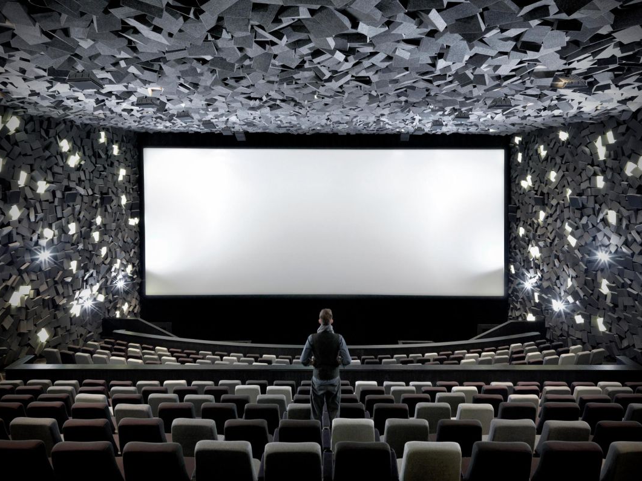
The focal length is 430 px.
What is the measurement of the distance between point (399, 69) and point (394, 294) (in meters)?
7.89

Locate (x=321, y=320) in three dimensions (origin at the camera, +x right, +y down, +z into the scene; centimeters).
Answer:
(0, 89, 482)

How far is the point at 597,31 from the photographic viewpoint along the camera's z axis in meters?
4.94

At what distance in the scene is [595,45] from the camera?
538cm

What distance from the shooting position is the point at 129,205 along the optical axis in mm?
12590

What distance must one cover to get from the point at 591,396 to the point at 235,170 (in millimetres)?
10628

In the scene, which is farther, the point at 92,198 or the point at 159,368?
the point at 92,198

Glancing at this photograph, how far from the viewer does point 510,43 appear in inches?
212

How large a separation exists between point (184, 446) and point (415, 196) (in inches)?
426

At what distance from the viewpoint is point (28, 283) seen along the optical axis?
8937 mm

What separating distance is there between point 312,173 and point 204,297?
4936 mm

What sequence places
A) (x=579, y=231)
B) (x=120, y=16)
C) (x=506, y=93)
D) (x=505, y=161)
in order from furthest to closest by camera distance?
(x=505, y=161) > (x=579, y=231) > (x=506, y=93) > (x=120, y=16)

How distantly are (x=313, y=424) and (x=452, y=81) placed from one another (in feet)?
20.0

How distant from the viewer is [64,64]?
243 inches

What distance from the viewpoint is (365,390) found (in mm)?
5087

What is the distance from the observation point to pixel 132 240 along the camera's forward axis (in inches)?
499

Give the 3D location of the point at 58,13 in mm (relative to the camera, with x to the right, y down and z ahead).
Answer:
(-2814, -2441, 4678)

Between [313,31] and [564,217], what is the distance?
829 centimetres

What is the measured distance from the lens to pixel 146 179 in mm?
12893

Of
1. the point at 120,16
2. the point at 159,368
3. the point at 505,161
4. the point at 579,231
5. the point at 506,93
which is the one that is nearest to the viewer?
the point at 120,16

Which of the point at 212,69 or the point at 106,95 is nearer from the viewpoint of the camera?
the point at 212,69

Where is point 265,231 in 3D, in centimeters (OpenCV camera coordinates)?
(-165, -28, 1304)

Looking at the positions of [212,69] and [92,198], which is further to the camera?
[92,198]
